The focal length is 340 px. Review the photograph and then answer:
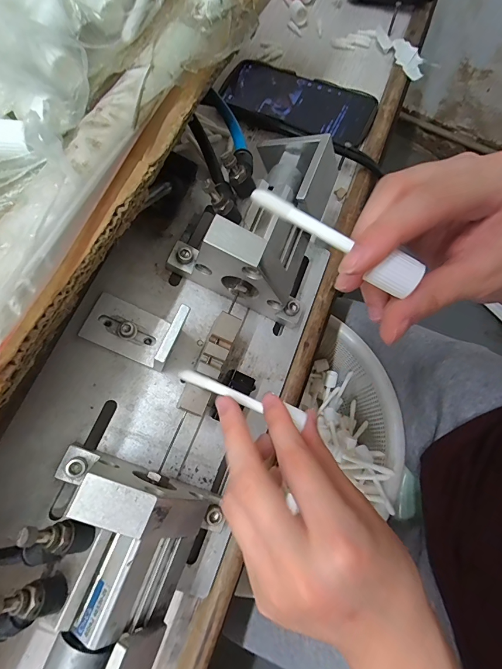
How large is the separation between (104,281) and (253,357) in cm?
12.3

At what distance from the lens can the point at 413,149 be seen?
137.5 cm

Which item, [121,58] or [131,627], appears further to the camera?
[121,58]

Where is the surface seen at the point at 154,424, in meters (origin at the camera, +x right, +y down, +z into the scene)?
(-0.067, 0.063, 0.237)

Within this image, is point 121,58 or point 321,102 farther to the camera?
point 321,102

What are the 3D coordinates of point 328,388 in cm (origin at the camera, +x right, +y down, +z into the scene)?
(11.9, 8.2, 52.3)

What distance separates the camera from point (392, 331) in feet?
0.502

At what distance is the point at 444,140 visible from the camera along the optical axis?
128.6 centimetres

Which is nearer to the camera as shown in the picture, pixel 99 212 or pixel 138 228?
pixel 99 212

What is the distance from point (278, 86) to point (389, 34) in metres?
0.168

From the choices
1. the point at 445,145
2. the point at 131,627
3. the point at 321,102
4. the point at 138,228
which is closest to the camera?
the point at 131,627

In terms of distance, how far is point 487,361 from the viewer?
1.357ft

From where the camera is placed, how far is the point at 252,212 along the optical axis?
0.738ft

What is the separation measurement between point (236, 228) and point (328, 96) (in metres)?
0.281

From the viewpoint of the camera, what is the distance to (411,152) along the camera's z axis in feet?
4.542

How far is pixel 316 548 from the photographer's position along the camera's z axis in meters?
0.141

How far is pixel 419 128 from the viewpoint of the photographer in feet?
4.268

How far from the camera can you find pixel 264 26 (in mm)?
429

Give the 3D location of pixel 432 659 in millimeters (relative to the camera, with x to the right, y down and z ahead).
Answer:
(85, 152, 160)

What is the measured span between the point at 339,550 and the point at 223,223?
17.7cm

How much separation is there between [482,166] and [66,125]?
206mm

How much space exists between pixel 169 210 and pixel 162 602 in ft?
0.800

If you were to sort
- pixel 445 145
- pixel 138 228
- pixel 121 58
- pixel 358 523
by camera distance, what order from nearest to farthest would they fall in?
pixel 358 523 < pixel 121 58 < pixel 138 228 < pixel 445 145
